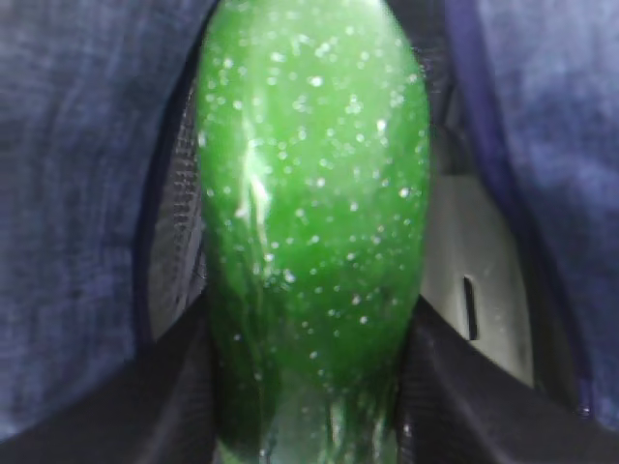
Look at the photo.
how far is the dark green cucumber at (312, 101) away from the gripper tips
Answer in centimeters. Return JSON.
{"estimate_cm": 6.6}
